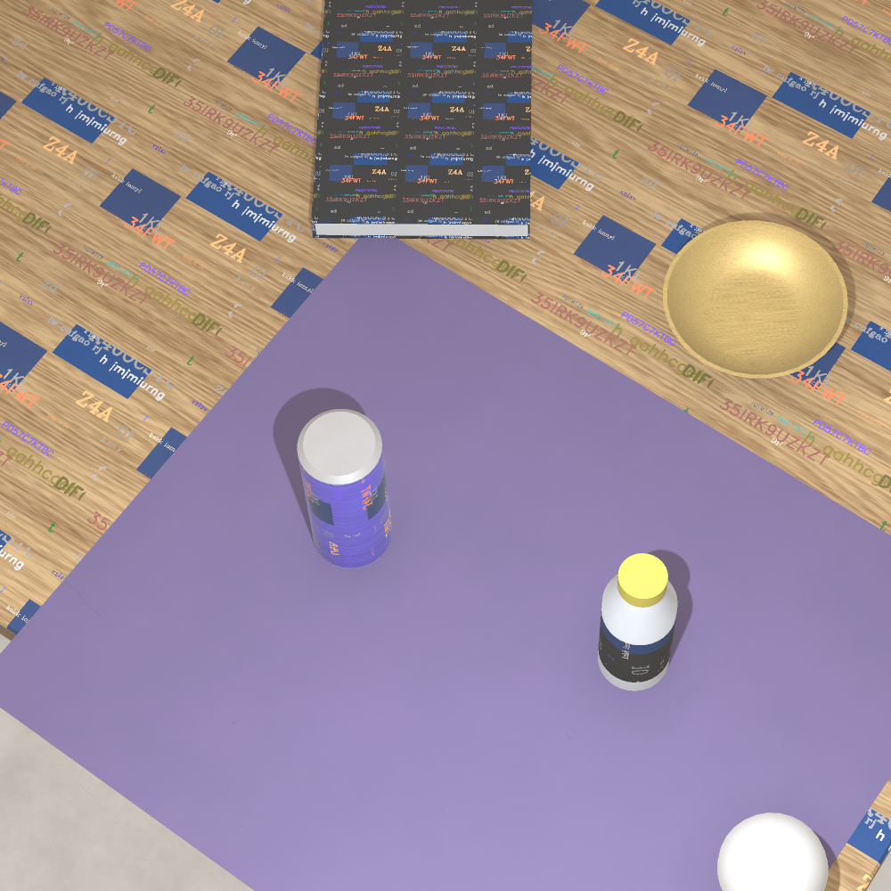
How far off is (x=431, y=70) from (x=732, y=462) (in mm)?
379

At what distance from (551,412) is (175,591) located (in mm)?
285

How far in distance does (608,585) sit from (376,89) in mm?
466

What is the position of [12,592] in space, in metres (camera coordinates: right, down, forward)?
(-0.289, 0.098, 1.520)

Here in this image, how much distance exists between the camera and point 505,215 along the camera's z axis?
162.2 cm

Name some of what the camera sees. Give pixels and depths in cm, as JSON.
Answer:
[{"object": "ball", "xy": [772, 856], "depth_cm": 135.3}, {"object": "bottle", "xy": [637, 624], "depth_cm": 138.7}]

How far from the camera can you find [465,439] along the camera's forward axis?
1.56m

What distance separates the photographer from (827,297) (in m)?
1.59

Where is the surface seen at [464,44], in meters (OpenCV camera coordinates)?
(0.014, -0.297, 1.692)

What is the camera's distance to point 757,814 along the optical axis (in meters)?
1.39

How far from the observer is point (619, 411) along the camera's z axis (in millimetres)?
1569

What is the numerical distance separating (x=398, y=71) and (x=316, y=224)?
0.14 meters

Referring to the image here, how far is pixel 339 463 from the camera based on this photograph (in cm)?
140.6

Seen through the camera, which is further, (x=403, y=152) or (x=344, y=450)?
(x=403, y=152)

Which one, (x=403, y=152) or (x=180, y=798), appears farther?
(x=403, y=152)

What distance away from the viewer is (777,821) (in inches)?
53.95

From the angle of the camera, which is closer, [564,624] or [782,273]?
[564,624]

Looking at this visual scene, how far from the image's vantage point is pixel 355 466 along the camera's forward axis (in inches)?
55.31
